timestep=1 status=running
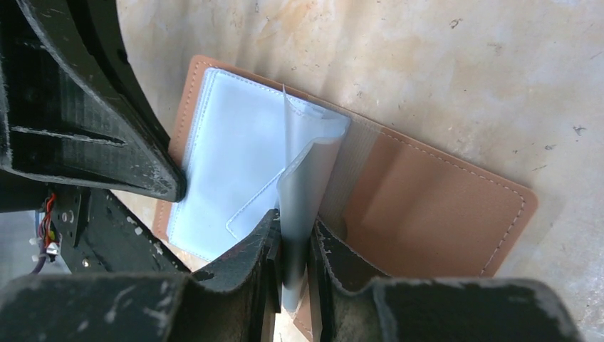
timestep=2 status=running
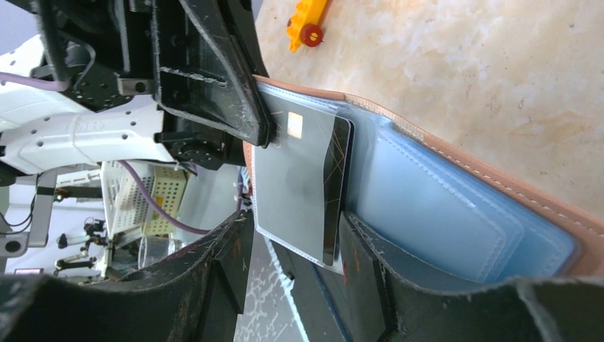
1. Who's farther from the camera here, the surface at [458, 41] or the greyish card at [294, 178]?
The surface at [458, 41] lies farther out.
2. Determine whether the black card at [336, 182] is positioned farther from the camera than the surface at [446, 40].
no
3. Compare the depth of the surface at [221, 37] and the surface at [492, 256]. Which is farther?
The farther one is the surface at [221, 37].
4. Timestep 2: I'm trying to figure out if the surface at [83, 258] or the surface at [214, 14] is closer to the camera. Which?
The nearer one is the surface at [214, 14].
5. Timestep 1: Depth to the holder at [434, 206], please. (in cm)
Estimated at 12.1 centimeters.
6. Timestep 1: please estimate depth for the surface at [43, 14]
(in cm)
Somewhere near 12.3 centimeters.
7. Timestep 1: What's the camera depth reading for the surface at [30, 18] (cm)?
Depth: 12.1 centimeters.
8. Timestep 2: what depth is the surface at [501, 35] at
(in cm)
I'd say 21.3 centimeters.
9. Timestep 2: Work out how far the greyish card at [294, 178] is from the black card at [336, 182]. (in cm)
The distance is about 2.6 centimeters.
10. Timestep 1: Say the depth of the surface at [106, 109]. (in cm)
Depth: 13.8 centimeters.
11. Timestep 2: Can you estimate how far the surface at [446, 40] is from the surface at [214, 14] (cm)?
Around 18.9 centimeters, point to point.
